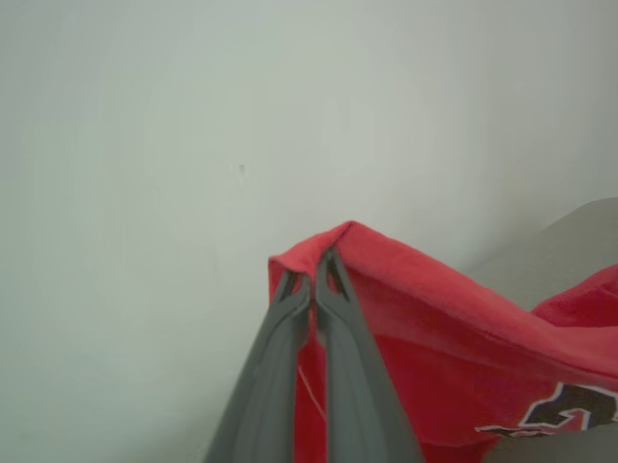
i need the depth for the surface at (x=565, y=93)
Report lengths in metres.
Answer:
about 0.617 m
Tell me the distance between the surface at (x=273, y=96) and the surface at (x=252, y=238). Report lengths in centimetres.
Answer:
about 19.1 cm
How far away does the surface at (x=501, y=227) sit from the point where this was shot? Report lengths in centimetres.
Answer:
about 63.2 cm
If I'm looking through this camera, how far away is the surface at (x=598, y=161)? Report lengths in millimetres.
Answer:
about 716 mm
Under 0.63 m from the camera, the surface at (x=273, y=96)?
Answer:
yes
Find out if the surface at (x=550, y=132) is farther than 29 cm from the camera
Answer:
yes
